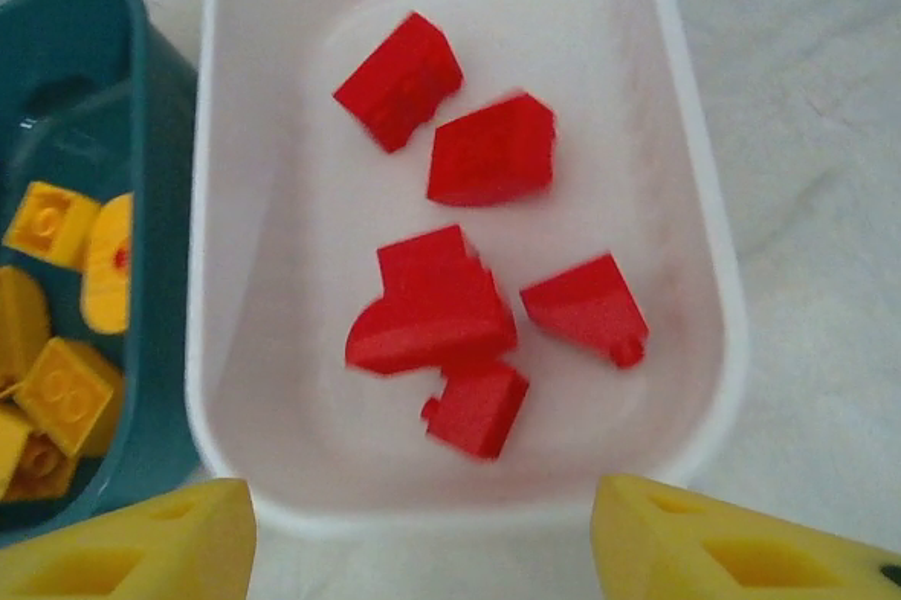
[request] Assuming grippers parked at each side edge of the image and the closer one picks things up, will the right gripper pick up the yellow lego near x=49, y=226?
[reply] No.
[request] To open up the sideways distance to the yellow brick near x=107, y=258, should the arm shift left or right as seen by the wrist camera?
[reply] Right.
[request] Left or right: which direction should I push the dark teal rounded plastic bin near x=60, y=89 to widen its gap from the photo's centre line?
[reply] Left.
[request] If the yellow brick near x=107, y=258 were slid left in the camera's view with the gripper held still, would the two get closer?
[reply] No.
